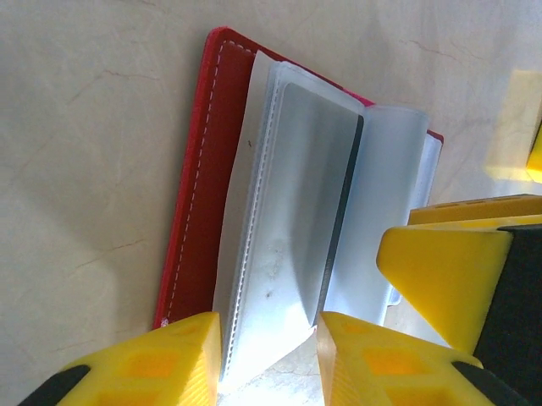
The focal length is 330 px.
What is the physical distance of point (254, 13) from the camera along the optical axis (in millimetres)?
93

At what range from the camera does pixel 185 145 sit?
8.9 cm

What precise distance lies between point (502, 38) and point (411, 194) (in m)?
0.190

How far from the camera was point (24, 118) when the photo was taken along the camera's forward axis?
0.211 feet

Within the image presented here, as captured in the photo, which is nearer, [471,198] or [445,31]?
[445,31]

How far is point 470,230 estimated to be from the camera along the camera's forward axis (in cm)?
8.6

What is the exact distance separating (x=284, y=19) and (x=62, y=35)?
0.062 m

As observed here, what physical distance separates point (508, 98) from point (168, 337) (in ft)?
1.049

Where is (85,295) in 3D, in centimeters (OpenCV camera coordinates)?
(-4.4, 2.2, 8.1)

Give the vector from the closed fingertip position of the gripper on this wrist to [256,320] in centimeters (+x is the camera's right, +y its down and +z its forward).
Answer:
(-0.4, 0.0, 0.8)

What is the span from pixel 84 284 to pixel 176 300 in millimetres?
25

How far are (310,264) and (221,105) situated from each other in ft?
0.203

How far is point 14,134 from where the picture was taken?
0.064m

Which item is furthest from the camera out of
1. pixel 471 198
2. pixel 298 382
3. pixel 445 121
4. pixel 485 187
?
pixel 485 187

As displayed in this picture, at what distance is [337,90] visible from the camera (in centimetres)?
10.4

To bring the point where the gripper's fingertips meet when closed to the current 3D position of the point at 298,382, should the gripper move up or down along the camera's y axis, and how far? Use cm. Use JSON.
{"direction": "down", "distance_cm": 5.1}

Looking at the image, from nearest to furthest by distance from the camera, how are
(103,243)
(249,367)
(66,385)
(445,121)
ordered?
(66,385)
(103,243)
(249,367)
(445,121)

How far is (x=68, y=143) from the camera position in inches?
2.77

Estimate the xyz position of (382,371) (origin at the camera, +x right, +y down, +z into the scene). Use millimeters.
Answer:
(23, 33, 65)

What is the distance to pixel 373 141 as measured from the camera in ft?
0.397

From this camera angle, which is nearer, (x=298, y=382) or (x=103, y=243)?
(x=103, y=243)

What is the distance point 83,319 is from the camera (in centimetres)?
8.2

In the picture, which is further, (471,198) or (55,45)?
(471,198)

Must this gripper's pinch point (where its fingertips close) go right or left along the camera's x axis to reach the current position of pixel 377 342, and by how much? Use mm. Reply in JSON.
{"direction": "right", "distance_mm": 23}

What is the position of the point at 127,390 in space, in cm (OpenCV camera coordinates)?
(-2.4, 3.2, 5.7)

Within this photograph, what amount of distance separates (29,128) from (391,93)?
13.9cm

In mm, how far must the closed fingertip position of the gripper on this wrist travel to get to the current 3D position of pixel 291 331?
29
